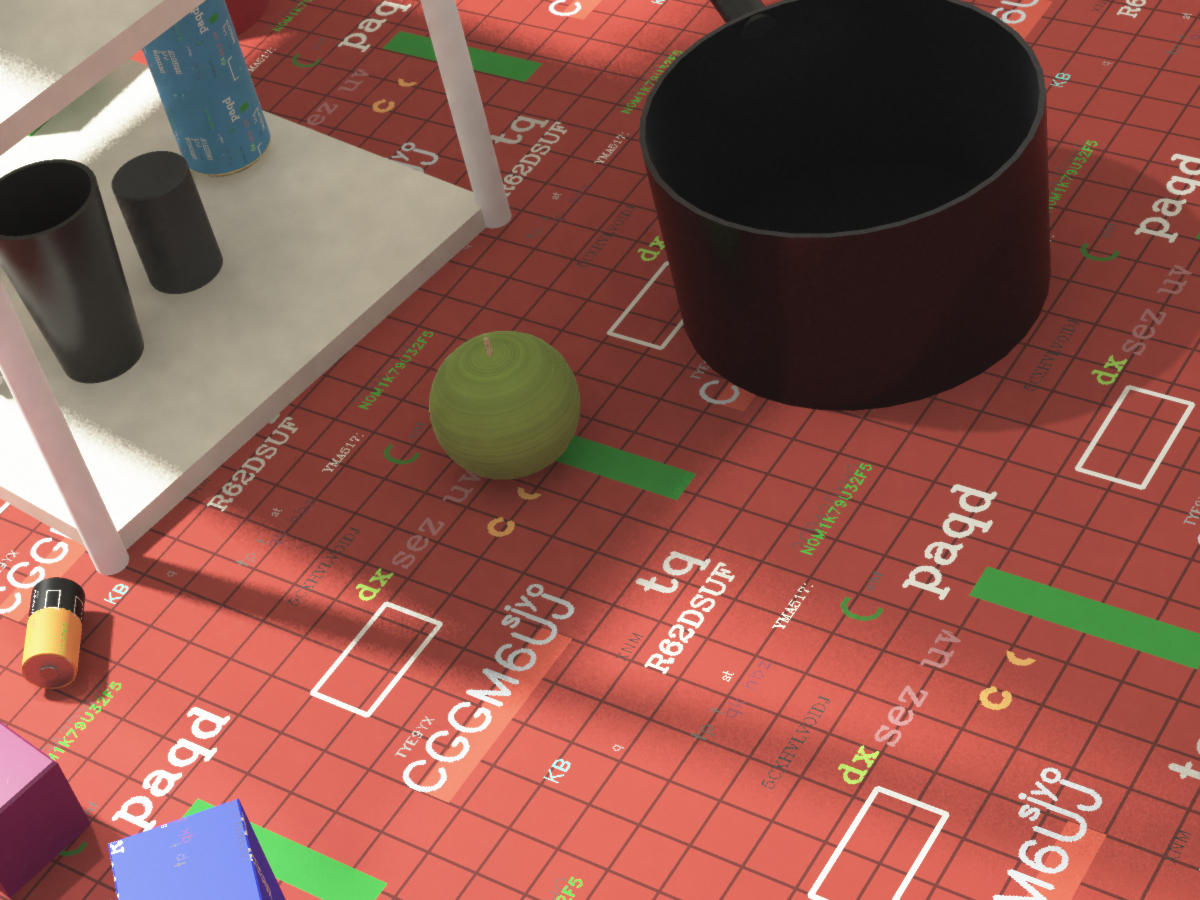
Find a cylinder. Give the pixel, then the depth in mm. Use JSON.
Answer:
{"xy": [167, 222], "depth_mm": 1288}

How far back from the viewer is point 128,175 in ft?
4.241

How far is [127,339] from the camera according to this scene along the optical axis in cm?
127.3

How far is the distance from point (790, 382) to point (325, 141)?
36.9cm

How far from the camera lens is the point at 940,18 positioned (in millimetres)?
1228

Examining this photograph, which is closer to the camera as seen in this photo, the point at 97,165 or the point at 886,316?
the point at 886,316

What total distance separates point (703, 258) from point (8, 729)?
0.393 metres

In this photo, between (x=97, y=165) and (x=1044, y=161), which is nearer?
(x=1044, y=161)

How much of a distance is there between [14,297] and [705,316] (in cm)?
41.5

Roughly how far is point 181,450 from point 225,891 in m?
0.345

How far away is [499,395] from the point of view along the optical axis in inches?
45.01

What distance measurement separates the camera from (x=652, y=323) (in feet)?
4.121

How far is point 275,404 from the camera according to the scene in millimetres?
1254

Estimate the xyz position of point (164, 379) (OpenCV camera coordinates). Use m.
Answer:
(-0.233, -0.038, 1.273)

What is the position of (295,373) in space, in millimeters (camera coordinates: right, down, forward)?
(-161, -40, 1257)

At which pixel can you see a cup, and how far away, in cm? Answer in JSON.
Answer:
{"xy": [68, 268], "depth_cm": 121.9}

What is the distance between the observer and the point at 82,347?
1.259 meters

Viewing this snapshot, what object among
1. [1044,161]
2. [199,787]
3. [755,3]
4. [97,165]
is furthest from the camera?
[97,165]

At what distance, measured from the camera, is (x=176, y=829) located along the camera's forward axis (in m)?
0.967
